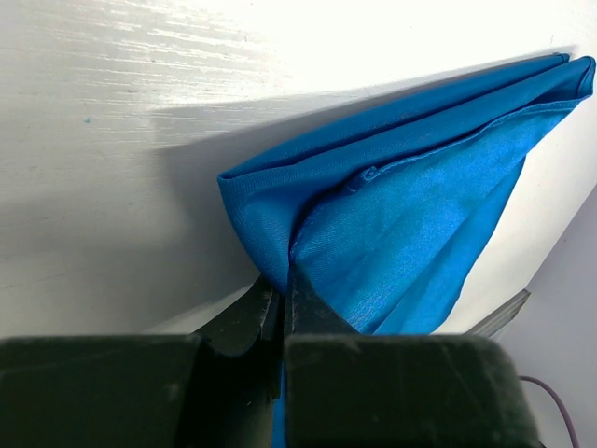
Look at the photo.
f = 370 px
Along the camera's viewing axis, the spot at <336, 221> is 14.3 cm out.
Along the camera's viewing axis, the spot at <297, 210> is 13.2 cm out.
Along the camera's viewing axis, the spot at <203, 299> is 13.5 cm out.
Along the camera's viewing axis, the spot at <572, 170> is 39.0 cm out.
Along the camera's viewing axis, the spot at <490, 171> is 21.1 cm out.
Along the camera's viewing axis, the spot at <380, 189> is 15.2 cm out.
